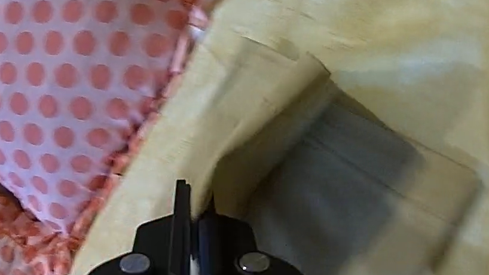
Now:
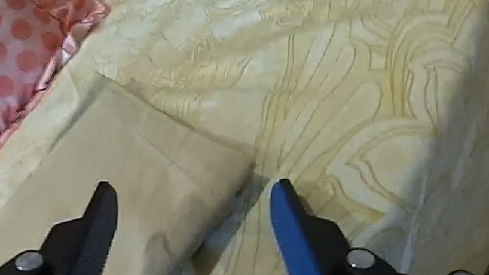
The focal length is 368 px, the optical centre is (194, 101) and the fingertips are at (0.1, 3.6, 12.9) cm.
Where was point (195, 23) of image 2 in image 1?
out of view
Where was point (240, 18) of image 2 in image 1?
out of view
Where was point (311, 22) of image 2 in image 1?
out of view
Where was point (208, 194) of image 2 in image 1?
[444, 179]
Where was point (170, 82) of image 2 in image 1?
[344, 39]
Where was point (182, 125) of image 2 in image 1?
[388, 91]
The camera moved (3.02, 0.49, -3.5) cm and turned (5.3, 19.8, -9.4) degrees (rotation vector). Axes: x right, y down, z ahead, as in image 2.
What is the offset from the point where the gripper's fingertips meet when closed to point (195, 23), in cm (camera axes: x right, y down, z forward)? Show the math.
Match in image 1: out of view, so can't triangulate
Depth ≈ 26.0 cm
Right of the camera = (x - centre x) · depth / focal length = (195 - 194) · 26.0 / 368 = 0.1 cm
Down from the camera = (y - centre y) · depth / focal length = (23 - 101) · 26.0 / 368 = -5.5 cm
Offset = (right, down, depth) - fingertips = (0.1, -5.5, 26.0) - (0.1, 3.6, 12.9) = (0.0, -9.1, 13.1) cm
Between the fingers? no
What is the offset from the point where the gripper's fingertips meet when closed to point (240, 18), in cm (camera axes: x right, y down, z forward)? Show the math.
Match in image 1: out of view, so can't triangulate
Depth ≈ 22.6 cm
Right of the camera = (x - centre x) · depth / focal length = (240 - 194) · 22.6 / 368 = 2.8 cm
Down from the camera = (y - centre y) · depth / focal length = (18 - 101) · 22.6 / 368 = -5.1 cm
Offset = (right, down, depth) - fingertips = (2.8, -5.1, 22.6) - (0.1, 3.6, 12.9) = (2.7, -8.7, 9.7) cm
Between the fingers? no
